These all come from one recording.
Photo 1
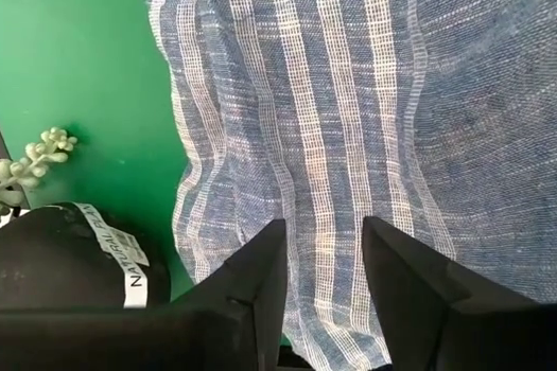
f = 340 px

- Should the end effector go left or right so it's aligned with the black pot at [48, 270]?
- Left
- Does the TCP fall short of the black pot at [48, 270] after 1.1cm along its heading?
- Yep
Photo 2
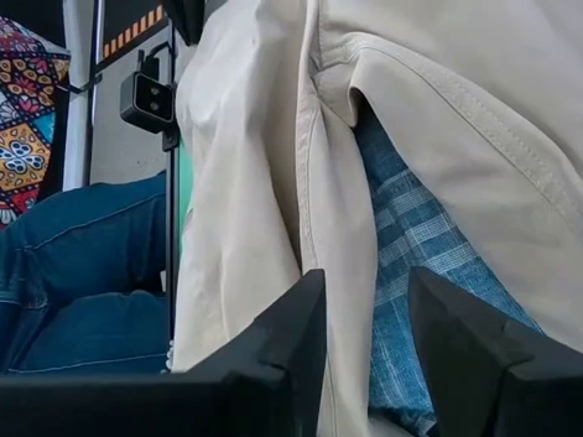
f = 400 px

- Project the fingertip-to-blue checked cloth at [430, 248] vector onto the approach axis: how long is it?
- About 7.8cm
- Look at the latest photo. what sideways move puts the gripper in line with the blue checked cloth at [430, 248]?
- Right 3.9cm
